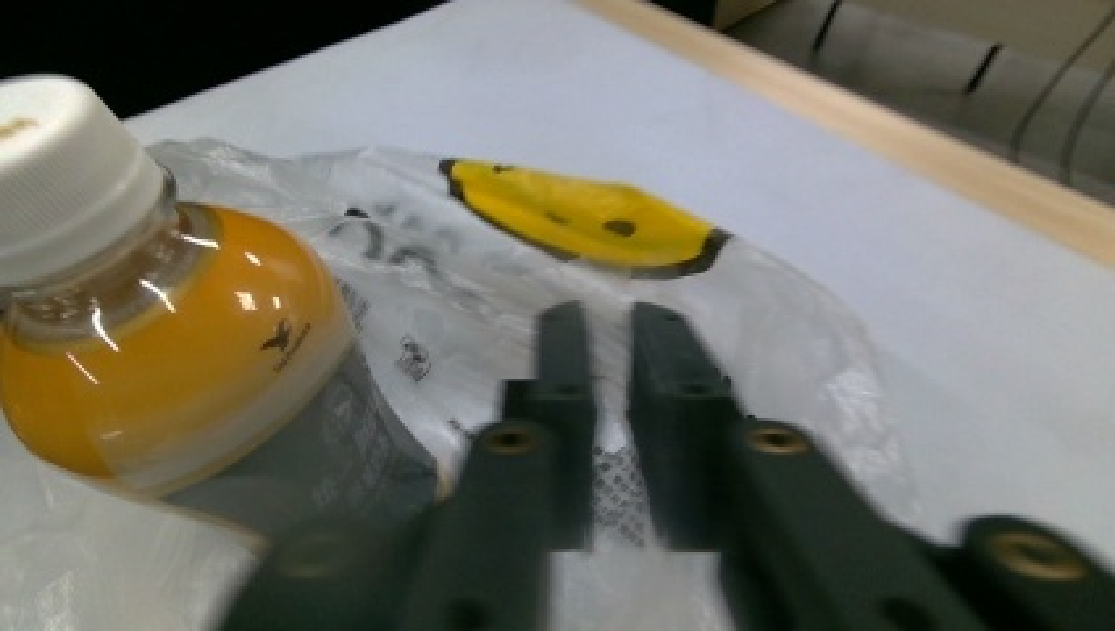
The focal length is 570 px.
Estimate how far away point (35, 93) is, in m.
0.08
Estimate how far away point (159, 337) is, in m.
0.09
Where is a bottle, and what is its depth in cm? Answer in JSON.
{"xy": [188, 387], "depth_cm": 9.2}
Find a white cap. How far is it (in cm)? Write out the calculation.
Pixel: (80, 172)
Edge pixels: (81, 85), (81, 261)
Size in pixels = 261 - 85 = 176 px
Real size ~ 2.5 cm
Distance from the camera = focal length * real size / size in pixels = 570 * 2.5 / 176 = 8.1 cm
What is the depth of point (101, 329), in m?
0.09
